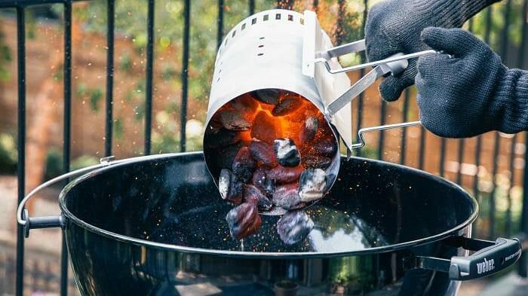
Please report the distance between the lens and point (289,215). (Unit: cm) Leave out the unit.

169.4

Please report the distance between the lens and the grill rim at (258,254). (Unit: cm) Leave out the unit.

144.1

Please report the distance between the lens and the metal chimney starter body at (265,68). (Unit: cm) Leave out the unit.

159.5

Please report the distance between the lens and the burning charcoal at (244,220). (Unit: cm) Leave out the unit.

166.3

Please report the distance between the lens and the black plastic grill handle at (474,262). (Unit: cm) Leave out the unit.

147.5

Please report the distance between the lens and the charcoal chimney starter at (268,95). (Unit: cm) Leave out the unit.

168.2

